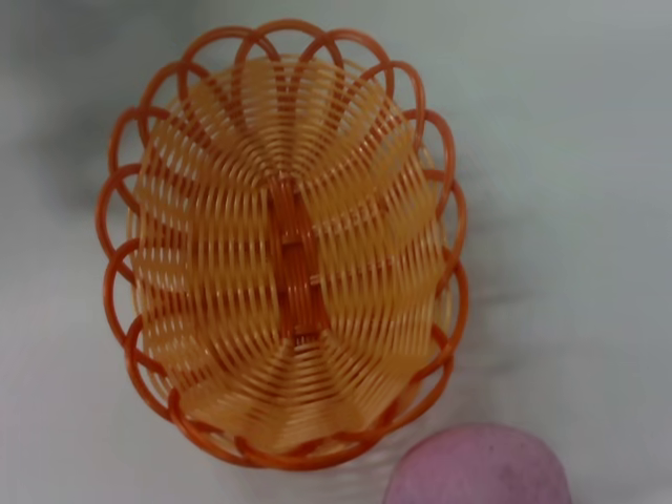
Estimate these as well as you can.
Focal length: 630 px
> From where this photo was taken, how far away is the peach seen at column 478, row 466? (Unit: cm)
about 17.6 cm
> Less than 30 cm from the camera: is that where pixel column 229, row 390 is? Answer yes or no.
yes
> quick q: pixel column 558, row 282 under 60 cm from the cam? Answer yes or no.
yes
> Need depth of pixel column 210, row 95 from the camera. (Unit: cm)
about 26.5 cm
